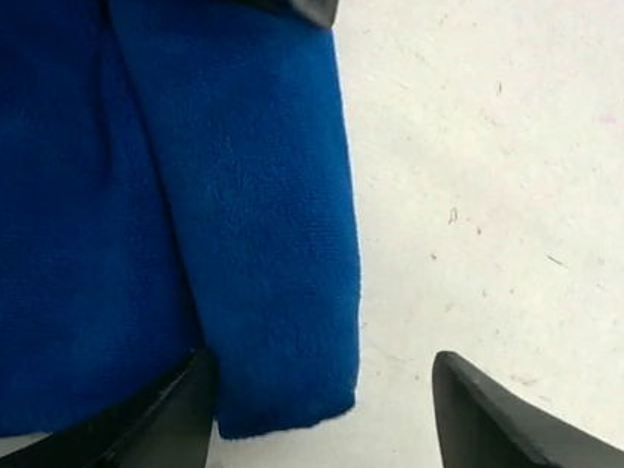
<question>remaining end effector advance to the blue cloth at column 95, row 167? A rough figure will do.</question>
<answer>2 inches</answer>
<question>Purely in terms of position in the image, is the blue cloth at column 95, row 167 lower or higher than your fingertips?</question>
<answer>higher</answer>
